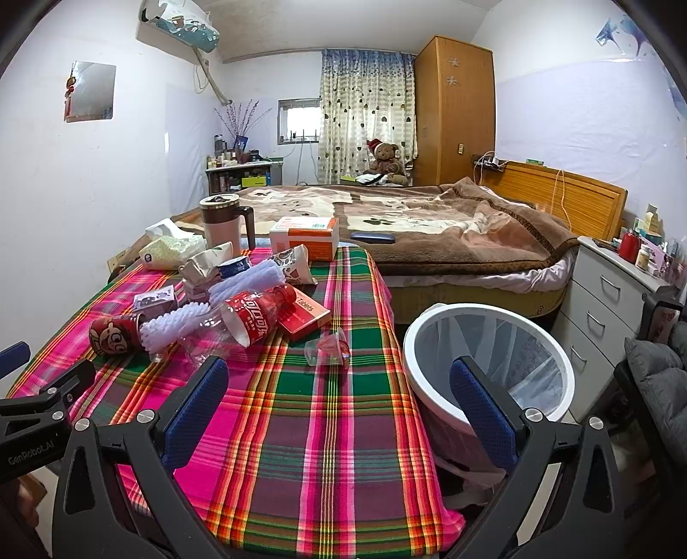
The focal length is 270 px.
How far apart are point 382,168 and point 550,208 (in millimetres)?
1782

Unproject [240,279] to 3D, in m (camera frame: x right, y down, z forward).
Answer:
(-0.134, -0.001, 0.329)

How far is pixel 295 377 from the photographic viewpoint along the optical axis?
0.257m

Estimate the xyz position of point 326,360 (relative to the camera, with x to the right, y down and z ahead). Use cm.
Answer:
(-1.8, 8.3, 26.5)

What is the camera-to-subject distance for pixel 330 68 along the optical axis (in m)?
2.139

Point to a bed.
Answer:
(430, 233)

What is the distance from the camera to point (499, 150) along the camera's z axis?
175.6 centimetres

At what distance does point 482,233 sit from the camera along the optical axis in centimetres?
99.8

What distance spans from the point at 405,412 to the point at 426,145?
2.508 m

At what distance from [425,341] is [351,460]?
211 mm

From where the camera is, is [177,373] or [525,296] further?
[525,296]

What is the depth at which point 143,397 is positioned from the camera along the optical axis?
200 mm

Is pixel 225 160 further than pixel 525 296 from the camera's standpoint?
Yes

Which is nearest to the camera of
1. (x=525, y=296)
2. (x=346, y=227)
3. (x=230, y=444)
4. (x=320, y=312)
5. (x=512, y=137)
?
(x=230, y=444)

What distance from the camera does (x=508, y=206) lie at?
1.046 metres

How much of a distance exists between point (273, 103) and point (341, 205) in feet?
6.422

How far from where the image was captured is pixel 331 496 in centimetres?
14.4

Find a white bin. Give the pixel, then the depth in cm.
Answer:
(490, 366), 38.7 cm

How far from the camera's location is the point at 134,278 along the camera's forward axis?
446 mm
